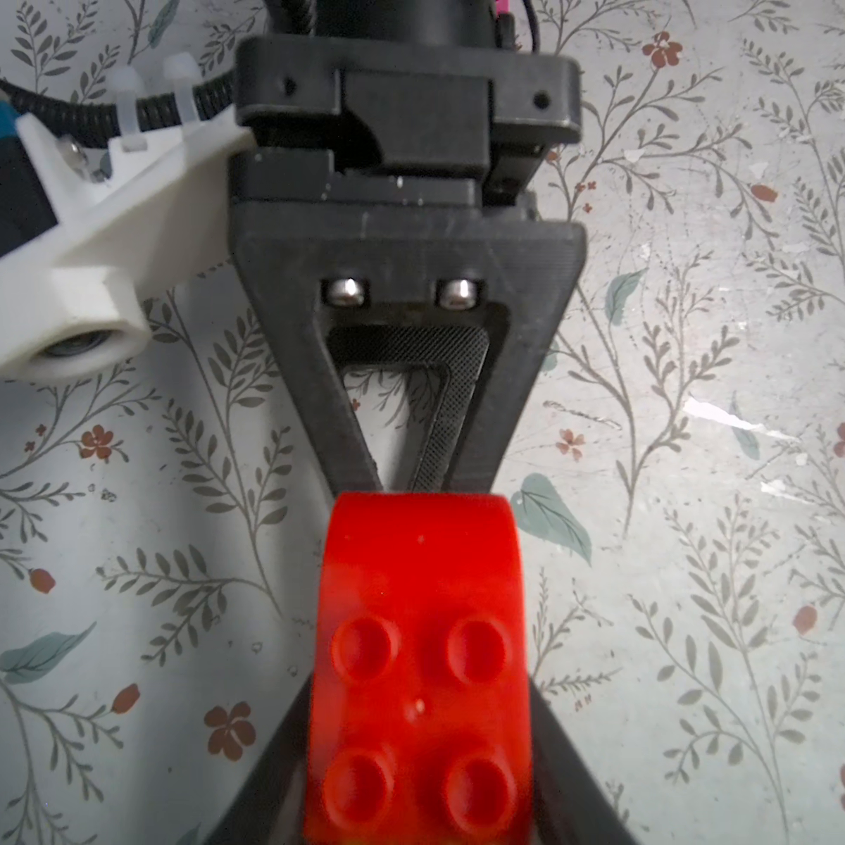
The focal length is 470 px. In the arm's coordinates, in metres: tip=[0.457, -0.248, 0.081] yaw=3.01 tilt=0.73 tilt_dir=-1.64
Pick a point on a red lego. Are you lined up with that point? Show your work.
Red lego: pixel (421, 658)
Spot straight below the gripper: (414, 689)
Error right in the picture ≈ 0.003 m
Error up in the picture ≈ 0.010 m
Picture right, in the arm's axes = (cos(yaw), sin(yaw)) = (cos(3.01), sin(3.01)) = (-0.991, 0.131)
Picture up, in the arm's axes = (-sin(yaw), cos(yaw)) = (-0.131, -0.991)
Move = error right × picture right + error up × picture up = 0.003 × (-0.991, 0.131) + 0.010 × (-0.131, -0.991) = (-0.004, -0.010) m
Target = tip + move = (0.457, -0.248) + (-0.004, -0.010) = (0.453, -0.258) m
Length of the move = √((-0.004)² + (-0.010)²) = 0.011 m
Lined up (within 0.02 m)? 0.011 < 0.02, so yes
